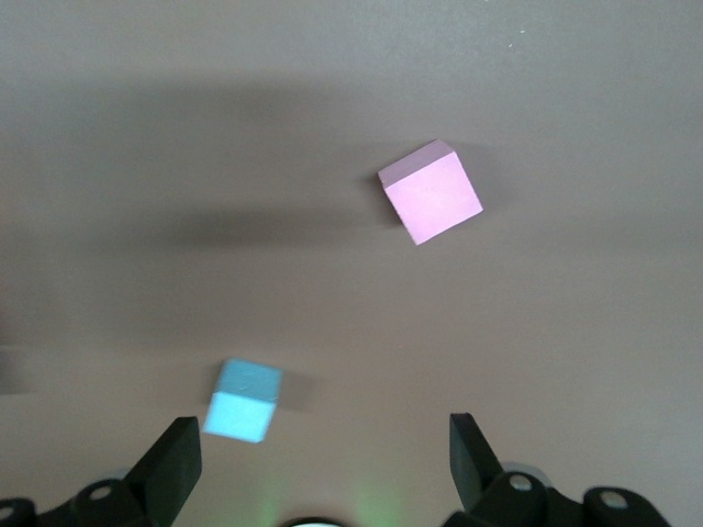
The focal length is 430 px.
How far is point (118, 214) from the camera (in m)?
0.41
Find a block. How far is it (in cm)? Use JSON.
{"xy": [428, 187], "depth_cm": 34.7}
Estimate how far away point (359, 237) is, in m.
0.43
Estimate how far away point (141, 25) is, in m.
0.34
